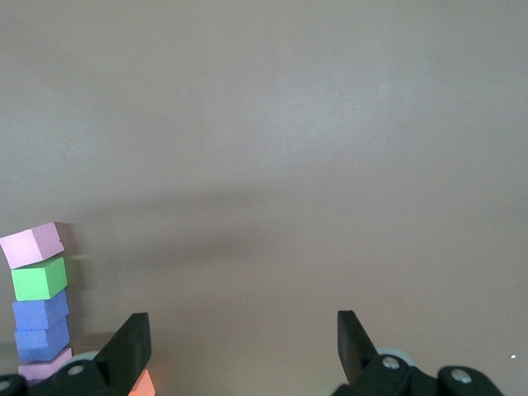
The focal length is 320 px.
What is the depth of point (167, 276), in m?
0.63
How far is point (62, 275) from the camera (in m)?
0.62
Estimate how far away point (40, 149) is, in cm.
59.5
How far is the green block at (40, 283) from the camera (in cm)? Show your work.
Real size ≈ 6.5 cm
Endpoints: (37, 263), (43, 298)
Size in pixels = √((43 - 37)² + (298 - 263)²) = 36 px
Depth = focal length × real size / size in pixels = 320 × 6.5 / 36 = 57.8 cm
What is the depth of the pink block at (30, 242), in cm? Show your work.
Real size ≈ 5.8 cm
Endpoints: (27, 230), (37, 262)
Size in pixels = √((37 - 27)² + (262 - 230)²) = 34 px
Depth = focal length × real size / size in pixels = 320 × 5.8 / 34 = 54.6 cm
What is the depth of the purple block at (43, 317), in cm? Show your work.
Real size ≈ 5.4 cm
Endpoints: (38, 300), (46, 328)
Size in pixels = √((46 - 38)² + (328 - 300)²) = 29 px
Depth = focal length × real size / size in pixels = 320 × 5.4 / 29 = 59.6 cm
